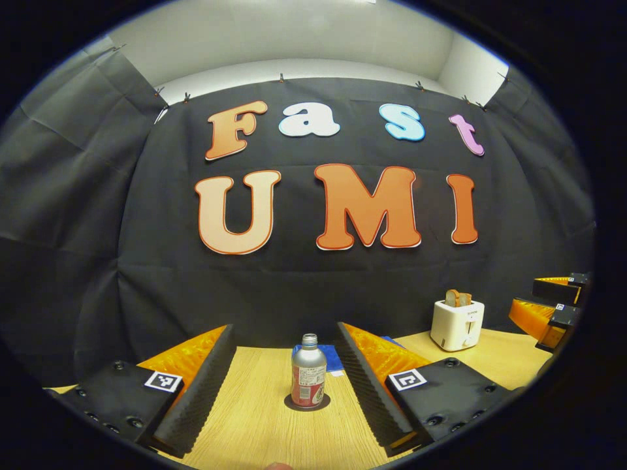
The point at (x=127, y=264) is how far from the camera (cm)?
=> The camera is 54.5 cm from the point at (x=127, y=264).
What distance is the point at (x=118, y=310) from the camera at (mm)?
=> It's 467 mm away.
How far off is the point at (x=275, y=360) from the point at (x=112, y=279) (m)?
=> 0.682 m
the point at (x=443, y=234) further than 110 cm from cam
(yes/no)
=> no
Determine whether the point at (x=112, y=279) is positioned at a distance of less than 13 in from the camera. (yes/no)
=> no
